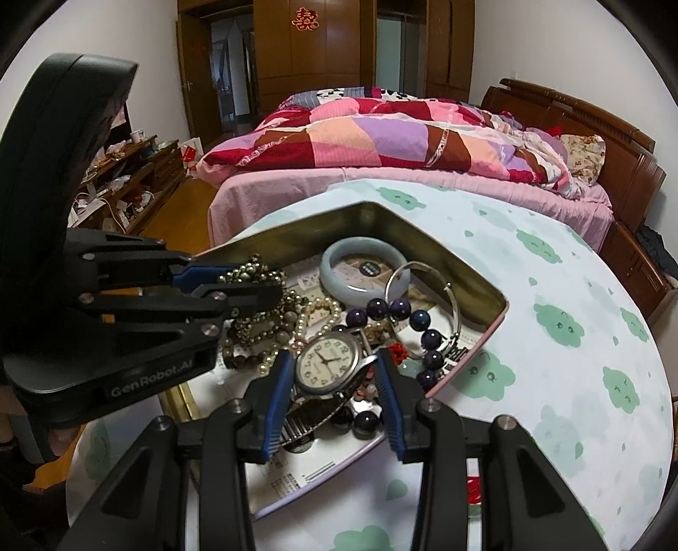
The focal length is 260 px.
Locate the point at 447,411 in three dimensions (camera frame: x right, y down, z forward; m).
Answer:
(0.035, 0.043, 0.070)

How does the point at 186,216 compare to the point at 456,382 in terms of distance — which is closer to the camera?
the point at 456,382

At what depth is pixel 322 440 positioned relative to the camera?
12.0cm

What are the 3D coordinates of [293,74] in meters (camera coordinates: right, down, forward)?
(-0.492, -2.307, 2.321)

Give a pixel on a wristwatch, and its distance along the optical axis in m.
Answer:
(327, 360), 0.116 m

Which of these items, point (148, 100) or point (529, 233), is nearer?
point (529, 233)

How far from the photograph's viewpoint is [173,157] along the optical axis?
5.514ft

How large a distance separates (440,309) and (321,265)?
99 mm

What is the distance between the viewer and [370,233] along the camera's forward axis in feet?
0.772

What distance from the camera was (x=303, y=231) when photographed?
0.657ft

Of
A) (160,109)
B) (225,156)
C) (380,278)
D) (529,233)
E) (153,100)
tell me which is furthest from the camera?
(160,109)

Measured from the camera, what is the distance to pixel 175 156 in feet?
5.581

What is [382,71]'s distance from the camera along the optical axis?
2.854 m

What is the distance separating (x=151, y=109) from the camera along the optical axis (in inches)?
63.69

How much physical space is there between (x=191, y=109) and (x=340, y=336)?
11.363 ft

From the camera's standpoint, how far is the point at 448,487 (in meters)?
0.043

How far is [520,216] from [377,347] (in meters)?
0.296

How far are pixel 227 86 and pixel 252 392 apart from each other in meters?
4.785
